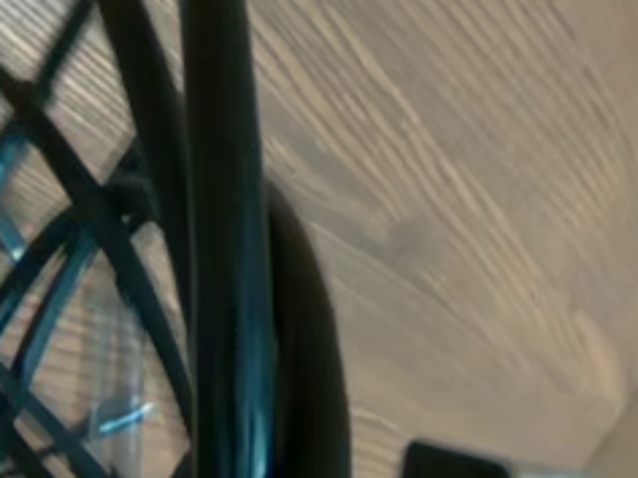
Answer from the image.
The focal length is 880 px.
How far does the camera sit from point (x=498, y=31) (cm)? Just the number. 52.9
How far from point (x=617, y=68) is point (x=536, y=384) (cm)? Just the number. 29.6
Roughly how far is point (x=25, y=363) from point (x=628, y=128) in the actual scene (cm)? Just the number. 49.7
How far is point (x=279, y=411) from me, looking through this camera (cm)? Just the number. 6.9
